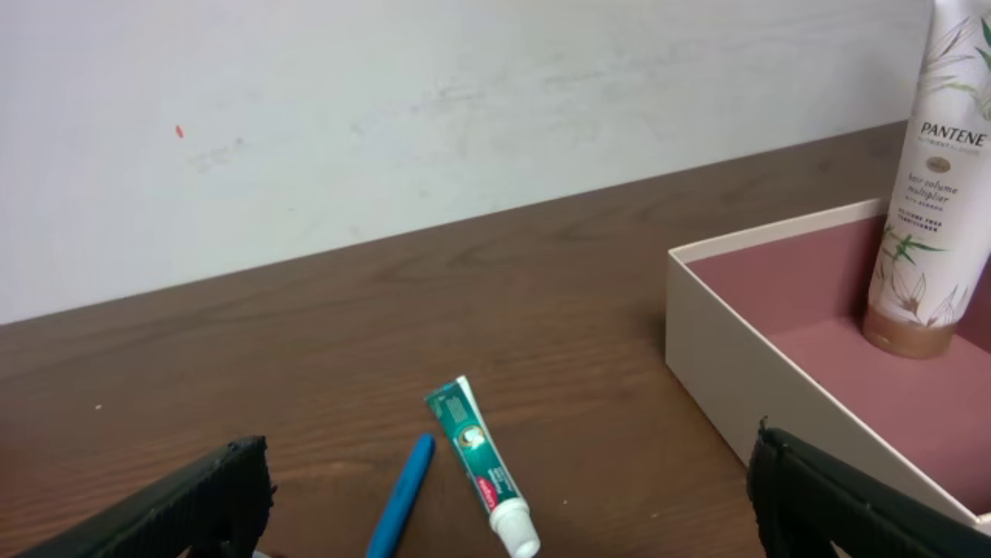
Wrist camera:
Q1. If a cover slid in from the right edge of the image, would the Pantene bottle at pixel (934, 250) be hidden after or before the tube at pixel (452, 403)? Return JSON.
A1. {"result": "before"}

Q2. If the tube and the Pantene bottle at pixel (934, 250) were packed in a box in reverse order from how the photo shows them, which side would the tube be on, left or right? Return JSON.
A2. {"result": "right"}

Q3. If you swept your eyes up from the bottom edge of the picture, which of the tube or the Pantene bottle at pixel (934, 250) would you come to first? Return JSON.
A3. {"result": "the tube"}

